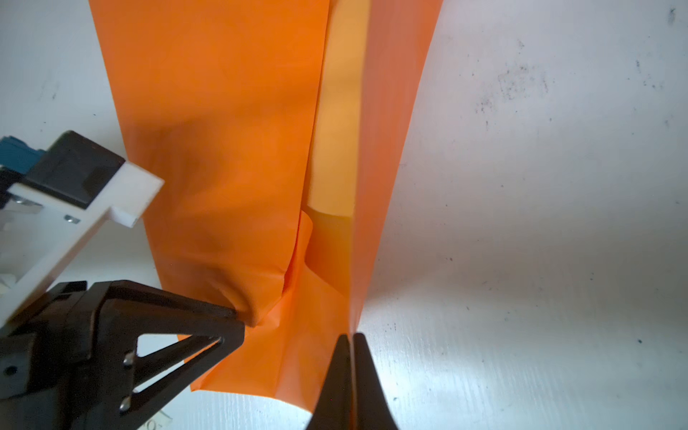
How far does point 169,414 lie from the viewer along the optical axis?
0.204 metres

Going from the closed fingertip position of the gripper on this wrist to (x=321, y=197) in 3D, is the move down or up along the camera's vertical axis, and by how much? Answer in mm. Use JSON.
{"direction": "up", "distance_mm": 59}

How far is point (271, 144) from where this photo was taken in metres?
0.212

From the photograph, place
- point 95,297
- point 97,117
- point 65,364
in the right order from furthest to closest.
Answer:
point 97,117
point 95,297
point 65,364

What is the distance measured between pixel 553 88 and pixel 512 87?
0.028 metres

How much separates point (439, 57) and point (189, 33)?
246mm

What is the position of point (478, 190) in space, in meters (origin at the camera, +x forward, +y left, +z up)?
(0.182, -0.096, 0.014)

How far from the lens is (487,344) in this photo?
16.5 centimetres

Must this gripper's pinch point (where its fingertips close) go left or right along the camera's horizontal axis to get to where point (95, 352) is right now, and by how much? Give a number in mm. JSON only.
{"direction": "left", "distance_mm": 119}

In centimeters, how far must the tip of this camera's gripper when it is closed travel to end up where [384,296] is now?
9.4

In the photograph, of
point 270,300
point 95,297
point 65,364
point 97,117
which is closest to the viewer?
point 65,364

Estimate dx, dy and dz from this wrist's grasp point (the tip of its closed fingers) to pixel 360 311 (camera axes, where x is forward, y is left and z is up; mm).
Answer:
(91, -8, -23)

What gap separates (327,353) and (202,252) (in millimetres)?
131

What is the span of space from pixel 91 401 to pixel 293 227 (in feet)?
0.439

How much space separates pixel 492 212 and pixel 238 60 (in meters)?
0.258

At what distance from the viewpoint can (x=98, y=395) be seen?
11.3cm

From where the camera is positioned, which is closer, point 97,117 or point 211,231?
point 211,231

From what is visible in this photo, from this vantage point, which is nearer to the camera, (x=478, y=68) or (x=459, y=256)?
(x=459, y=256)

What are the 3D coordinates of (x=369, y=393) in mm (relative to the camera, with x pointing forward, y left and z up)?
(64, -5, -46)

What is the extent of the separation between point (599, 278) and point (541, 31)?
0.181m

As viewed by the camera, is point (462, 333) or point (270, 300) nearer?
point (462, 333)

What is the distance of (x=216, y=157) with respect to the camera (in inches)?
8.64

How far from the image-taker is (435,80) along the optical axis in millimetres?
203

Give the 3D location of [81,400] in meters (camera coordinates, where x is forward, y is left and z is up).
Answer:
(0.110, 0.124, -0.082)

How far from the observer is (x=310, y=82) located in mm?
211

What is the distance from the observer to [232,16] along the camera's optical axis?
237mm

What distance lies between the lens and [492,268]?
0.172 m
